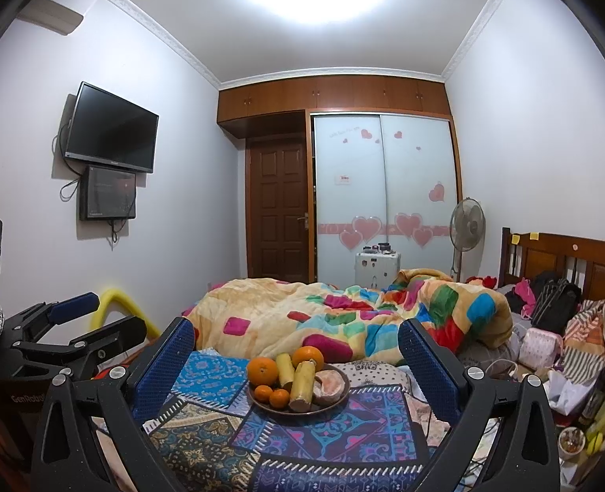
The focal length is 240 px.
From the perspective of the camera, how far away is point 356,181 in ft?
7.352

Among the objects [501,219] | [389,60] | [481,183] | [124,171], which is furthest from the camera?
[389,60]

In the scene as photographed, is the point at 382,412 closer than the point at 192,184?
Yes

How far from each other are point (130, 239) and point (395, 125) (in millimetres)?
2474

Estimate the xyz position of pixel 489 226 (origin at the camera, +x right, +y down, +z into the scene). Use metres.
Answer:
(1.522, -0.175, 1.553)

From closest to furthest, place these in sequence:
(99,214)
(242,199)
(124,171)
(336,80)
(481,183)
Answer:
(99,214) → (124,171) → (481,183) → (336,80) → (242,199)

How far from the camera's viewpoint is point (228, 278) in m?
2.769

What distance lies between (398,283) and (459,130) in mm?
1790

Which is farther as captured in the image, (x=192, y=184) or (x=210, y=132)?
(x=210, y=132)

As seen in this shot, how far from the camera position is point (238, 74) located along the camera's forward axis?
2.130m

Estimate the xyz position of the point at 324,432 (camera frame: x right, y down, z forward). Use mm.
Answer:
(38, 289, 298)

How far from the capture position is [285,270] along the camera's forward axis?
300.9cm

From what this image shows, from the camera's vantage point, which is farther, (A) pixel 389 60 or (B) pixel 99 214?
(A) pixel 389 60

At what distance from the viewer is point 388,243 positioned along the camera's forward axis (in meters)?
2.217

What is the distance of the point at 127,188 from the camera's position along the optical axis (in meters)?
1.164

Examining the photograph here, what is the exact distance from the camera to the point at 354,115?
2.180 meters

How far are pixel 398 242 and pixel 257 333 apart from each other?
1.801 metres

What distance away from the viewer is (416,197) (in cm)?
213.0

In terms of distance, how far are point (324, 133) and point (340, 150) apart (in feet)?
0.790

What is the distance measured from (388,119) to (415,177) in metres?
0.647

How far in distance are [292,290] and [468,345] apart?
34.08 inches

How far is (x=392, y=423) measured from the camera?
0.300 m

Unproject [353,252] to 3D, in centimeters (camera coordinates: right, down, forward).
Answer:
(48.7, 6.0, 229.1)
